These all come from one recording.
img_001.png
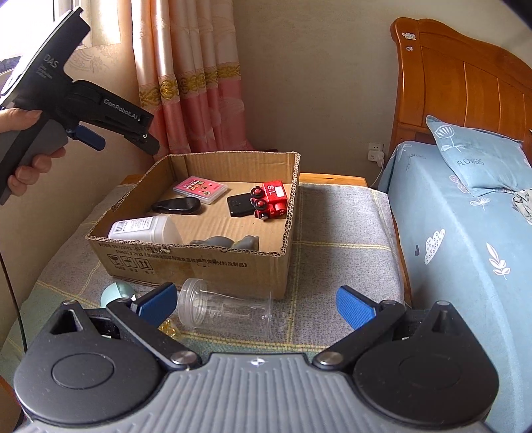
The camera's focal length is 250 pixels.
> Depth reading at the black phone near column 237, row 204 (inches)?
Approximately 15.0 inches.
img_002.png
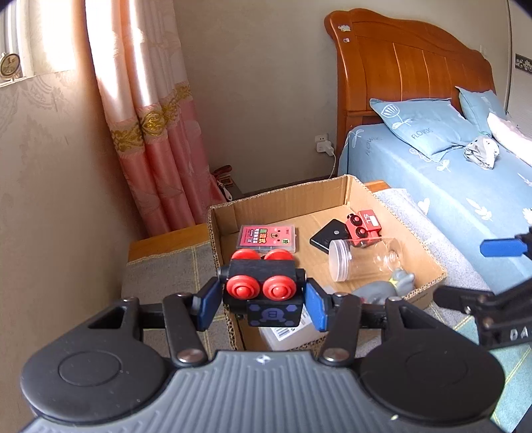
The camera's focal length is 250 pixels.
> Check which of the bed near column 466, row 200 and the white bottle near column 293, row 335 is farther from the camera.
The bed.
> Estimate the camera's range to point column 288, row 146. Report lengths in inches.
Approximately 50.8 inches.
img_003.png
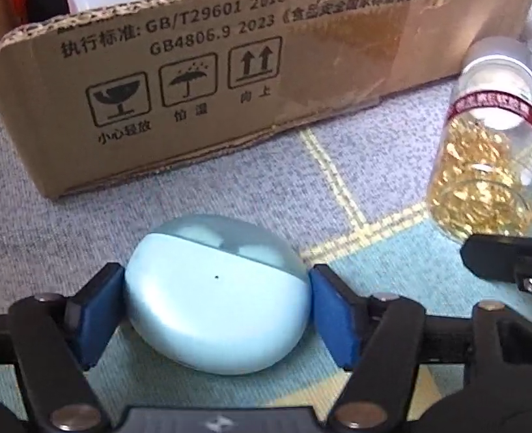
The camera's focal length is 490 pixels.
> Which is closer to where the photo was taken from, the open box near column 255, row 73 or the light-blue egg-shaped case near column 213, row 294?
The light-blue egg-shaped case.
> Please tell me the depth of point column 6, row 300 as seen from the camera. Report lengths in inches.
Approximately 6.0 inches.
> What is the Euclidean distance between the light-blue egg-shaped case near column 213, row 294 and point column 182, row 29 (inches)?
Approximately 3.1 inches.
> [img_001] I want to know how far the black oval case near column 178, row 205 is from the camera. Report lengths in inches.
Approximately 15.2 inches.
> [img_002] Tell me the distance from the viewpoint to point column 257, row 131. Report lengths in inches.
Approximately 46.7 inches.
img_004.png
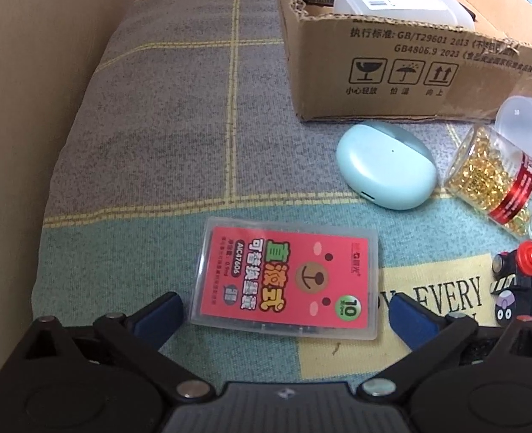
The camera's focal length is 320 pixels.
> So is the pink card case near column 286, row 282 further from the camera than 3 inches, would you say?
Yes.
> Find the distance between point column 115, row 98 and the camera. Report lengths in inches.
Approximately 8.3 inches.
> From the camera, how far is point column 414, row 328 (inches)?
Approximately 4.1 inches.
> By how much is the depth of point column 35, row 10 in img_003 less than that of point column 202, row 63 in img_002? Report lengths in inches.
29.4 inches.
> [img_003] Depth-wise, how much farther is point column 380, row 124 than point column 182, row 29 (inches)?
Approximately 3.1 inches.
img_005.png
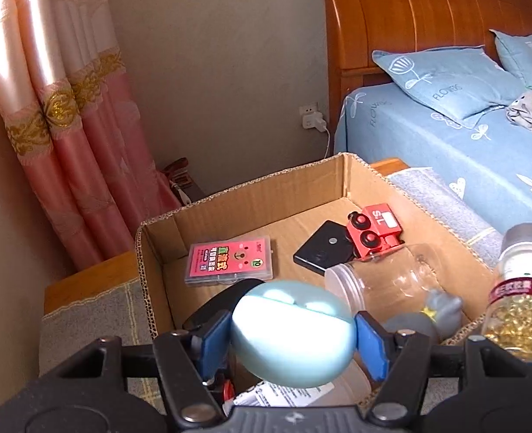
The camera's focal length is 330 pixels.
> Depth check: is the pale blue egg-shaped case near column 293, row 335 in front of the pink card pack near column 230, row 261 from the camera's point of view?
Yes.
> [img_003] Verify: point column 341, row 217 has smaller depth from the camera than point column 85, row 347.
No.
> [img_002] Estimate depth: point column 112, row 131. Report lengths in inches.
Approximately 15.8 inches.
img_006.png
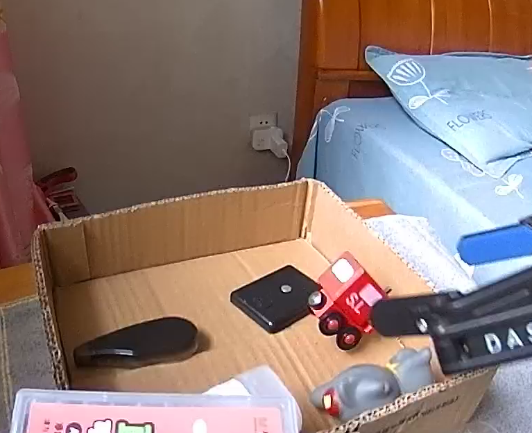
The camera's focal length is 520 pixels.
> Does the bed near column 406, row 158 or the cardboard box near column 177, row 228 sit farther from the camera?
The bed.
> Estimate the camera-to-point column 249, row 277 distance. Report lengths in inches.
Approximately 17.2 inches.
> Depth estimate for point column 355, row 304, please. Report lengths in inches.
Approximately 14.7 inches.
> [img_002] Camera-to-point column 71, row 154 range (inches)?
Approximately 11.9 inches.
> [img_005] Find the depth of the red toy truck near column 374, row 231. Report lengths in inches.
Approximately 11.9 inches.
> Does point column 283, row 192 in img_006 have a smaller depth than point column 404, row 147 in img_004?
No.
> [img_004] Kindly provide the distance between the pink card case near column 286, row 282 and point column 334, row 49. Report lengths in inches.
Approximately 4.6 inches.
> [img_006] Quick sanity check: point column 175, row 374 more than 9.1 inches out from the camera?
Yes.
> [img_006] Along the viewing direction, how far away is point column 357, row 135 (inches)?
Approximately 44.5 inches.
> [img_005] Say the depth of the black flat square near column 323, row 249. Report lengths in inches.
Approximately 12.6 inches.
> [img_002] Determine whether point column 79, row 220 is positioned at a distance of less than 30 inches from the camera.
Yes.
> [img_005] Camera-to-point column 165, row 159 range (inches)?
Approximately 45.9 inches.
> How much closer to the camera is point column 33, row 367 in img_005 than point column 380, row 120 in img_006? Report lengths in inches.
35.0 inches.
